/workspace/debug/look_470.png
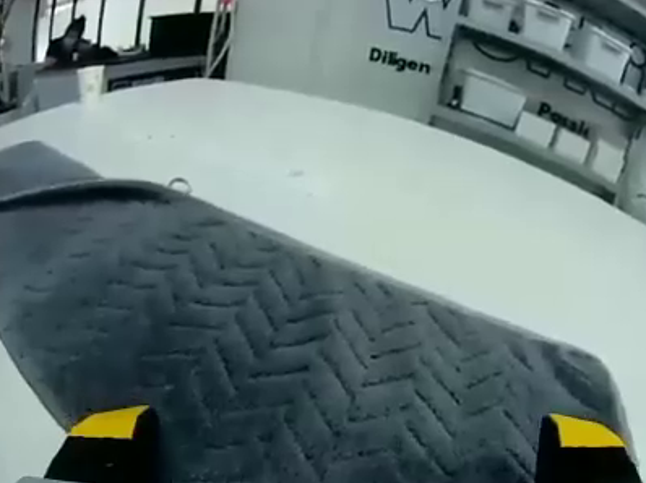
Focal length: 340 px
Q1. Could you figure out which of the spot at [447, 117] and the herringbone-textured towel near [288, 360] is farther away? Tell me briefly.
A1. The spot at [447, 117] is more distant.

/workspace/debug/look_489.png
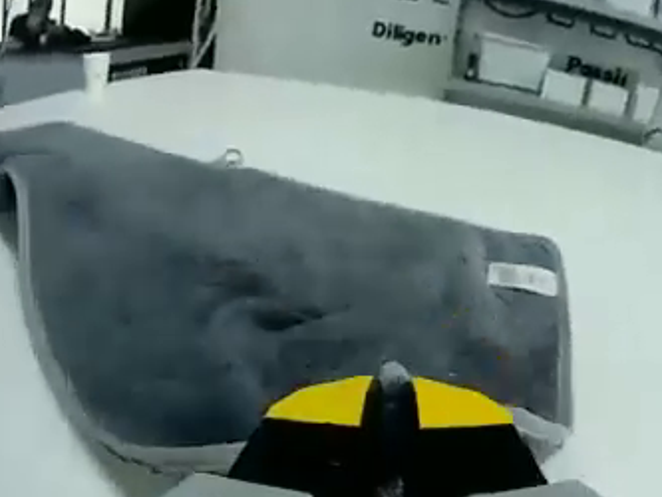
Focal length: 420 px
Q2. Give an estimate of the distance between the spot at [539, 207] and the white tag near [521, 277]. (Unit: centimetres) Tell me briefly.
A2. Roughly 19 cm in a straight line.

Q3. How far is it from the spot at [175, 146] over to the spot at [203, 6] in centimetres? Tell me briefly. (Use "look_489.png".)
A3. Just about 257 cm.

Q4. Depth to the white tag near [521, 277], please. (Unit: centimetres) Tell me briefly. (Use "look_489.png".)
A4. The white tag near [521, 277] sits about 28 cm away.

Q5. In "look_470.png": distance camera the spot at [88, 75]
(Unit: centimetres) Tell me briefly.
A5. The spot at [88, 75] sits about 60 cm away.

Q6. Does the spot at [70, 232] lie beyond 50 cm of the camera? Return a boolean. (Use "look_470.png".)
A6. false

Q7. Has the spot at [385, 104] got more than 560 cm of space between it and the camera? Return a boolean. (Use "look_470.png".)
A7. false

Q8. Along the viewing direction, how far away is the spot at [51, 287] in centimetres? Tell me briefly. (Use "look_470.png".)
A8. I'd say 16 cm.

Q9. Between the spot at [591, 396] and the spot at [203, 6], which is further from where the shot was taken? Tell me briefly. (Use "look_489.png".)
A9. The spot at [203, 6], by depth.

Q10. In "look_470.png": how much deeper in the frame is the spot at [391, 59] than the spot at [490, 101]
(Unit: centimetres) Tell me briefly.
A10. About 46 cm further away.

